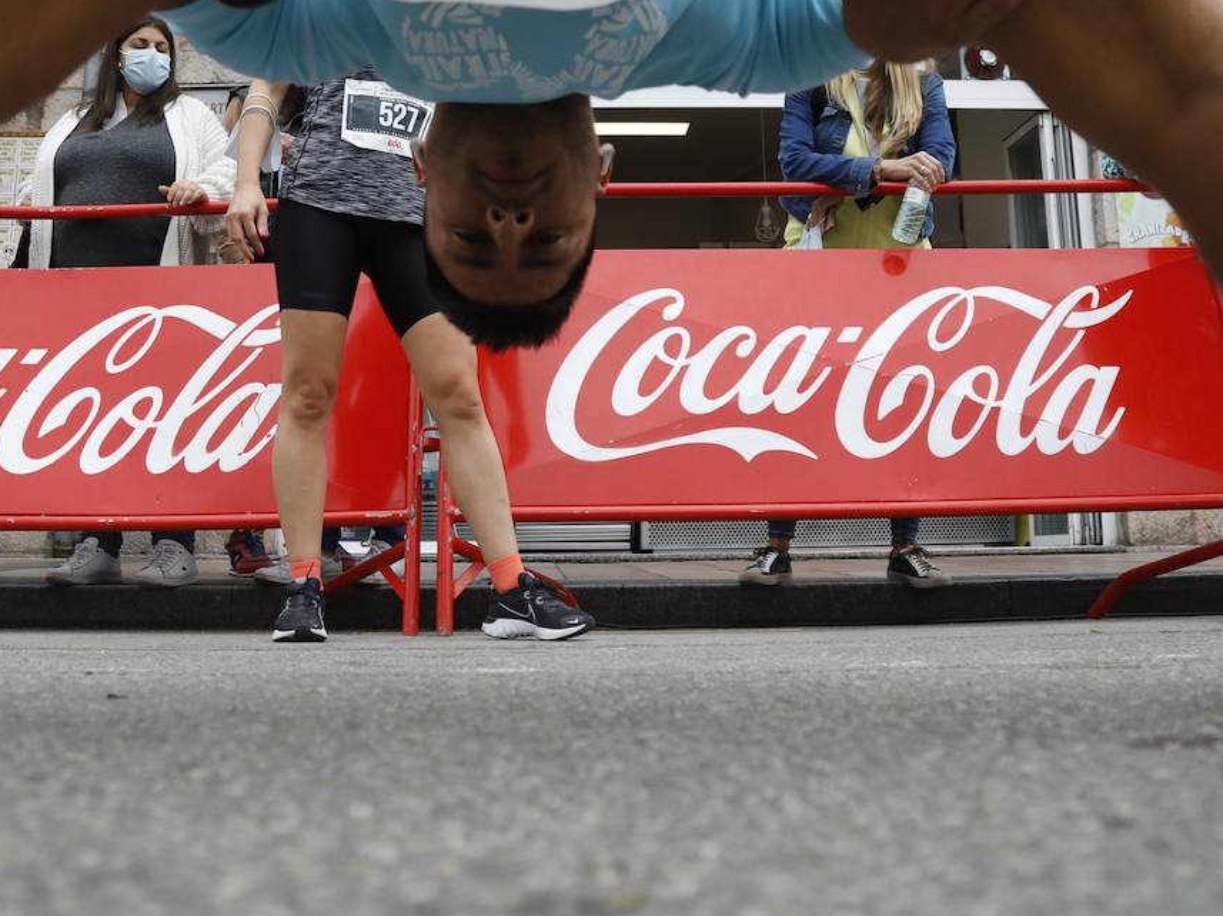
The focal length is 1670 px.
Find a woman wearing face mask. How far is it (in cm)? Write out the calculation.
Pixel: (127, 170)
Edge pixels: (116, 581), (140, 20)
Size in the image = sqrt((140 - 116)^2 + (581 - 20)^2) = 562 px
Physical size: about 157.7 cm
Distance = focal length * physical size / size in the image = 1670 * 157.7 / 562 = 468.6 cm
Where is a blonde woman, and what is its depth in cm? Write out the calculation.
Pixel: (856, 160)
Edge pixels: (791, 579), (876, 62)
Size in the image = sqrt((876 - 791)^2 + (579 - 62)^2) = 524 px
Physical size: about 144.1 cm
Distance = focal length * physical size / size in the image = 1670 * 144.1 / 524 = 459.2 cm
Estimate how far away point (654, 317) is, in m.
4.303
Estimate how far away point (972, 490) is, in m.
4.154
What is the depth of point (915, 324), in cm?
431.5
